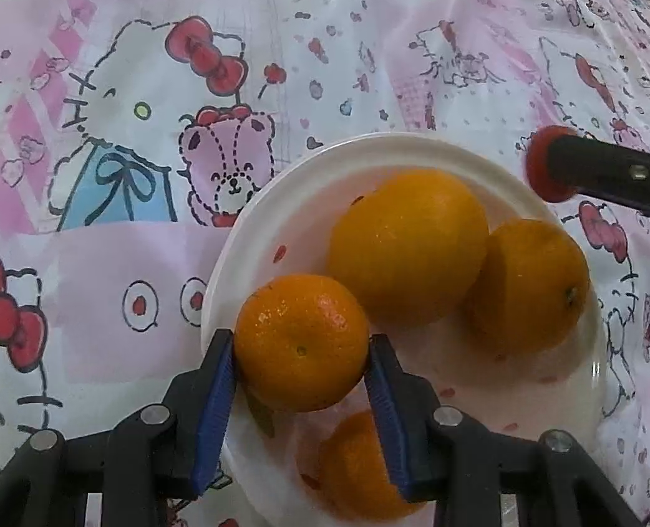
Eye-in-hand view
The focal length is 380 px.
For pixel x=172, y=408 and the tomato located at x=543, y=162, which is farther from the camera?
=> the tomato located at x=543, y=162
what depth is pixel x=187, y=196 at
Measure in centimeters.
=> ~15 centimeters
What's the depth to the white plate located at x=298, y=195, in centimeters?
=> ~16 centimeters
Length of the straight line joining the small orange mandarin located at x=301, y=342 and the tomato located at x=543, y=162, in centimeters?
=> ~11 centimeters
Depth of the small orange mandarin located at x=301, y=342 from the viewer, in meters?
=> ~0.10 meters
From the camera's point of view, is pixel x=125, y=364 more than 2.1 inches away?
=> yes
